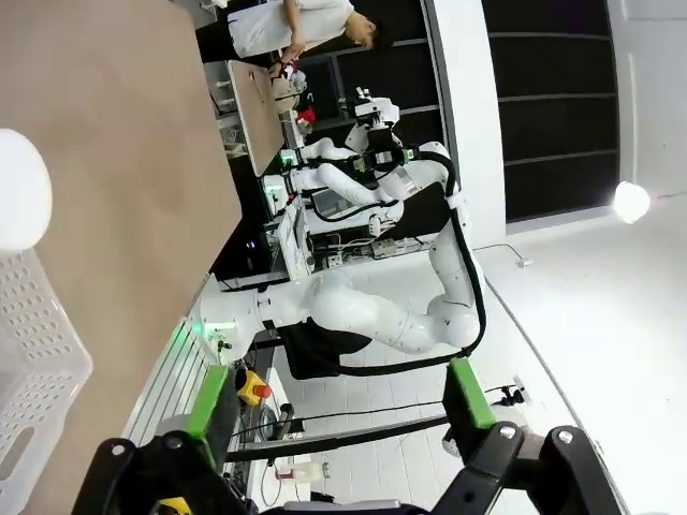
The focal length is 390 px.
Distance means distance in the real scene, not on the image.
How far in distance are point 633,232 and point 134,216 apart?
5.252m

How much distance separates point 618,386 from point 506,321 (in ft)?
4.157

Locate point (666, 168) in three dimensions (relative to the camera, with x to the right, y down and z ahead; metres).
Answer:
(3.813, -1.121, 3.331)

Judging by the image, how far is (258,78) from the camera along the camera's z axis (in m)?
2.210

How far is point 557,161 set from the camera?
431.9 centimetres

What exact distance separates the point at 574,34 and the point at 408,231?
133.91 inches

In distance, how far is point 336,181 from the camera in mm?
1953

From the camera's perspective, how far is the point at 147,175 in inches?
21.67

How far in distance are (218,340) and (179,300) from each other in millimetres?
367

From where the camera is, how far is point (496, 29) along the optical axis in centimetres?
361.2

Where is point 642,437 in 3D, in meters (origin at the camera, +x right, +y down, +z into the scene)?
(2.149, 1.236, 1.979)

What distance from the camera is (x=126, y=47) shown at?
1.632 ft

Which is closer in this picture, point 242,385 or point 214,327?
point 214,327

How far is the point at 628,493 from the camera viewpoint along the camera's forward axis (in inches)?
65.50

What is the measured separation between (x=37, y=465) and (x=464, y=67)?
184.29 inches

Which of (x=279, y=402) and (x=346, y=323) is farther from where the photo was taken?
(x=279, y=402)

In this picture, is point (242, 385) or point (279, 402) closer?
point (242, 385)

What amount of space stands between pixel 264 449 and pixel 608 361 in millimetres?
3083

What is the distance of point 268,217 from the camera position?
6.449 ft

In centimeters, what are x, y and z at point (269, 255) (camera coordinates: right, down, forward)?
(-55.5, -6.5, 298.0)

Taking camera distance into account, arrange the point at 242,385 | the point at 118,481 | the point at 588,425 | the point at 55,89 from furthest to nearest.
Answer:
the point at 588,425 > the point at 242,385 > the point at 55,89 > the point at 118,481

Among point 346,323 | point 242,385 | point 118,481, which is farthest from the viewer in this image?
point 242,385

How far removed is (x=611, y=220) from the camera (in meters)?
4.253
